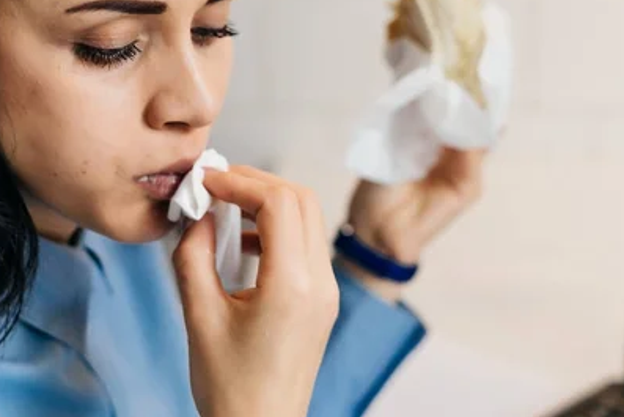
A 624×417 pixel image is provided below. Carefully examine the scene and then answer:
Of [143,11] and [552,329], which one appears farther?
[552,329]

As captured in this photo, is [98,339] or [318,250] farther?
[98,339]

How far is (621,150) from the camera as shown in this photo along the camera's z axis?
3.84 feet

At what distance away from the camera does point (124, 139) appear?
0.55 meters

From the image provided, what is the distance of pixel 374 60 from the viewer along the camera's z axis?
3.83ft

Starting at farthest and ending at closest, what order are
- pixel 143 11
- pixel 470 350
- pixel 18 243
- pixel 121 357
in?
pixel 470 350 > pixel 121 357 > pixel 18 243 > pixel 143 11

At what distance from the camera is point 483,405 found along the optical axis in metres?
0.88

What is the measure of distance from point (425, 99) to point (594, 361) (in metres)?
0.35

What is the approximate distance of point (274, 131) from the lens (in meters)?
1.18

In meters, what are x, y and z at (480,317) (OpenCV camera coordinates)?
(0.17, 0.11, 1.04)

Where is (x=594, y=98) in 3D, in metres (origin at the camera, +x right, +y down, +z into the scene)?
(0.32, -0.12, 1.15)

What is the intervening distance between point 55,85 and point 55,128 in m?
0.02

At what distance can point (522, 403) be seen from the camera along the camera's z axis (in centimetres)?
88

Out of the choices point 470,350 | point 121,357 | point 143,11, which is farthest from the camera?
point 470,350

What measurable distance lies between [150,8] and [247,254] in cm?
20

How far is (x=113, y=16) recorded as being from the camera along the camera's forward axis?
515 mm

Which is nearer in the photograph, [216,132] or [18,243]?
[18,243]

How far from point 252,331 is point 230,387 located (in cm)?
3

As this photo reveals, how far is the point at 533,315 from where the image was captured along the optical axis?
3.39 ft

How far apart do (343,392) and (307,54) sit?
0.48 m

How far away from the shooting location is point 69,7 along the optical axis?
20.0 inches

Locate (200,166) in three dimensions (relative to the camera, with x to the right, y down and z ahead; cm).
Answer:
(-7, -2, 60)

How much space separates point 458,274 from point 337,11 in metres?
0.32
